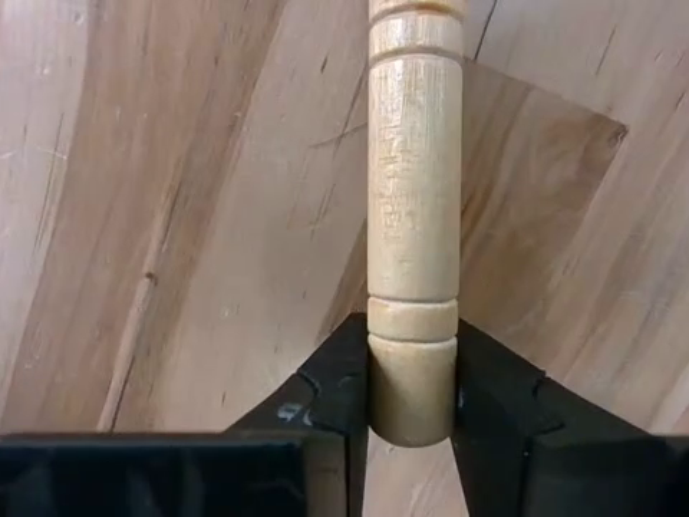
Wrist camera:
nearest pick (the surface at [56, 50], the wooden handle near [412, 216])	wooden handle near [412, 216]
camera range to the surface at [549, 384] (m)	0.07
nearer of the surface at [431, 435] and the surface at [345, 280]	surface at [431, 435]
the surface at [259, 241] camera range (m)	0.11
camera-nearest of the surface at [602, 144] and the surface at [119, 411]	surface at [602, 144]
